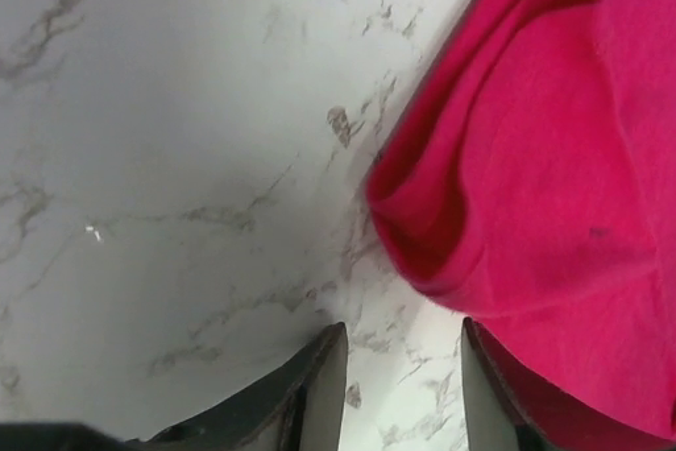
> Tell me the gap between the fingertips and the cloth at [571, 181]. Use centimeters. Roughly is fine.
About 10 cm from the cloth at [571, 181].
